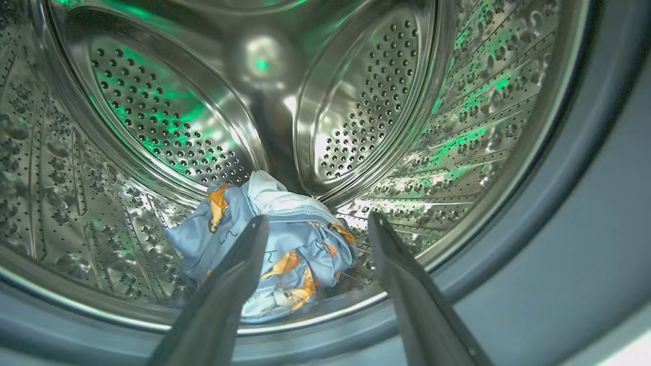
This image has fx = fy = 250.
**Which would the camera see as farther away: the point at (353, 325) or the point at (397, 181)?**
point at (397, 181)

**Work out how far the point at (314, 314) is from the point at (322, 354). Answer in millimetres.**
31

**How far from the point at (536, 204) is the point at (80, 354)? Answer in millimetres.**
270

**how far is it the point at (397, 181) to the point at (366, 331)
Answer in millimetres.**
277

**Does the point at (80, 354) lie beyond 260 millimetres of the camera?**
no

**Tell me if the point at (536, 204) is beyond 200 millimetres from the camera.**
no

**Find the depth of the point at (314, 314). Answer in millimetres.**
200

